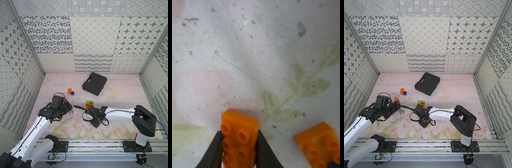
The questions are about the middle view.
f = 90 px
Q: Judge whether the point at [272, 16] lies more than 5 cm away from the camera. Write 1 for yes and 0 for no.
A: 1
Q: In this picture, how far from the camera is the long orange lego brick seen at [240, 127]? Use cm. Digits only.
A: 7.7
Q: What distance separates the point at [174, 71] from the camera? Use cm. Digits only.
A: 7.2
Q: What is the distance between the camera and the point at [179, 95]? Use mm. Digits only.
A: 78
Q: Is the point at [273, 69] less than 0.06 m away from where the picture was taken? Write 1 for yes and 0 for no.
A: 0
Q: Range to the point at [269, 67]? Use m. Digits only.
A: 0.082
